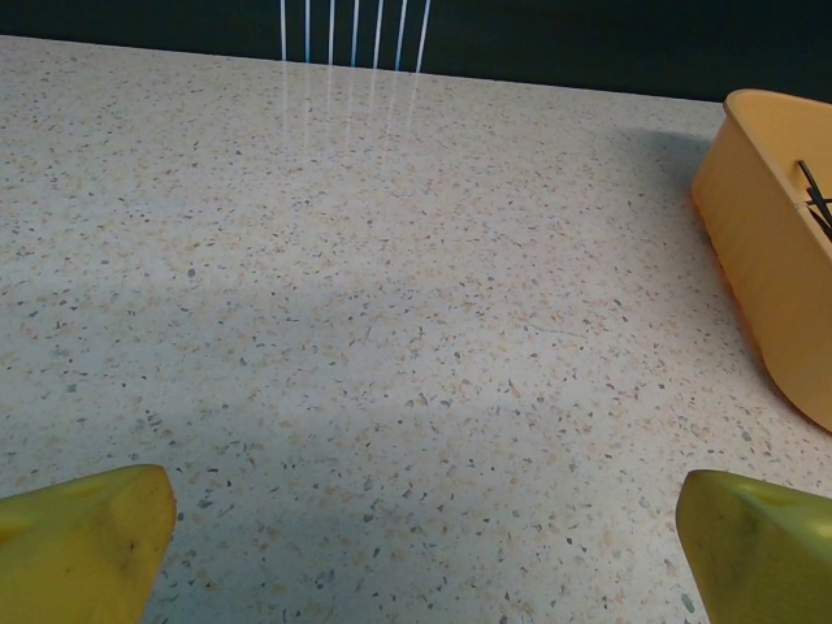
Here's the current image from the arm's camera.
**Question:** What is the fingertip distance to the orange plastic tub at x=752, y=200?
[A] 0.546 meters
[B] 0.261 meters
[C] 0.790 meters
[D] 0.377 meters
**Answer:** B

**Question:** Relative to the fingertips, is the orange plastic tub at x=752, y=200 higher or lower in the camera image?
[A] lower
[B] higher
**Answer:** B

